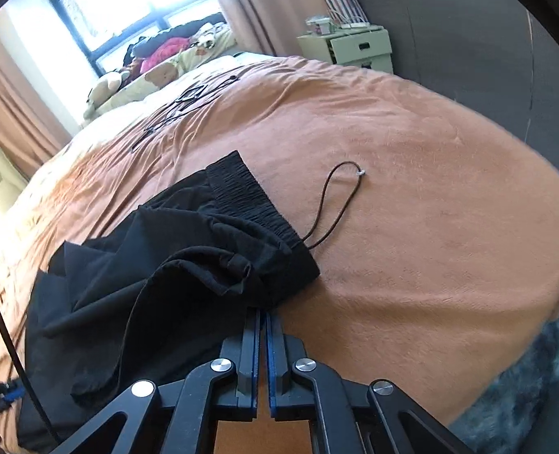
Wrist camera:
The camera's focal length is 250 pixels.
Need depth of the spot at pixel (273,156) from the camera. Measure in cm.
32.2
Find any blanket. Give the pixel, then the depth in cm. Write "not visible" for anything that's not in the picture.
(429,221), 18.6 cm
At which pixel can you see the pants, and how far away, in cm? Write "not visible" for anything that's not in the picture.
(166,270), 13.4 cm
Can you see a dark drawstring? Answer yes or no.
Yes.
